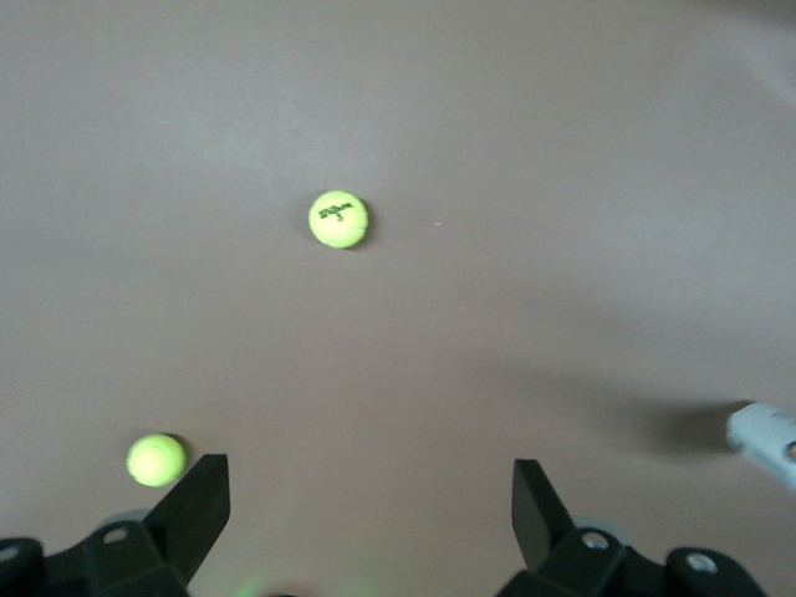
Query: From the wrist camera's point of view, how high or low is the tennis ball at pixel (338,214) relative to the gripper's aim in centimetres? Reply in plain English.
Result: Nudge it 13.1 cm up.
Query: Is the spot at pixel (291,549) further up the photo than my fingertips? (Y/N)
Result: N.
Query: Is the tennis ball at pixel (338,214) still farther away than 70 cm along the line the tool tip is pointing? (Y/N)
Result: N
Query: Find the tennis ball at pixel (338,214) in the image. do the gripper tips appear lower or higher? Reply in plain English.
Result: The gripper tips are lower in the image.
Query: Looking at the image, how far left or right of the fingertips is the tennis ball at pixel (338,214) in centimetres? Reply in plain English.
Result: Close to 6.4 cm left.
